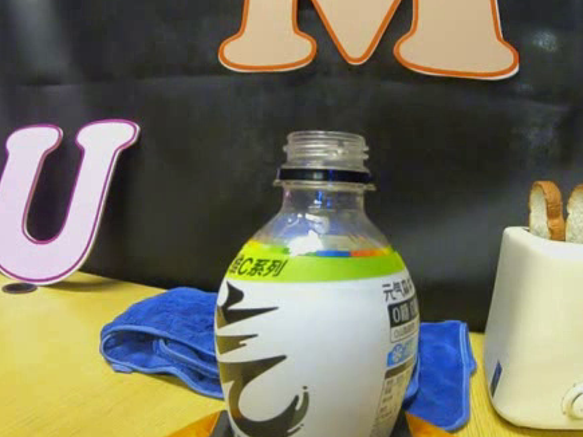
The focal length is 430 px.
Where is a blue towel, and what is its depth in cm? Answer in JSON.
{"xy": [158, 339], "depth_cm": 38.8}
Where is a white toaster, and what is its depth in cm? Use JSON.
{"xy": [580, 295], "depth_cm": 27.0}
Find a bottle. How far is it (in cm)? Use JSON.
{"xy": [312, 299], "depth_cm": 10.9}
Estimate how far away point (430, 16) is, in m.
0.46
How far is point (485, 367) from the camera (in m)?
0.41
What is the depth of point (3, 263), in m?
0.60
